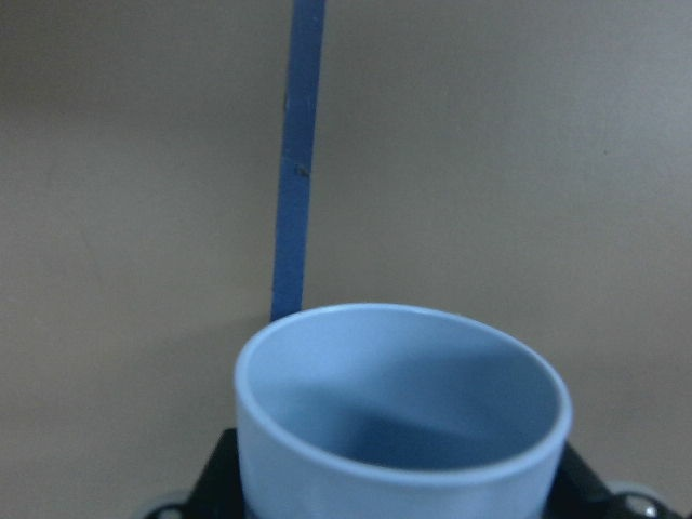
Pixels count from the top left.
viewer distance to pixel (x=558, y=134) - 174 mm.
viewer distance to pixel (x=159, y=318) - 161 mm.
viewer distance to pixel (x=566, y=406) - 172 mm.
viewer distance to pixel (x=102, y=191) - 154 mm.
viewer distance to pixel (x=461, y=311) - 176 mm.
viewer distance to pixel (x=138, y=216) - 156 mm.
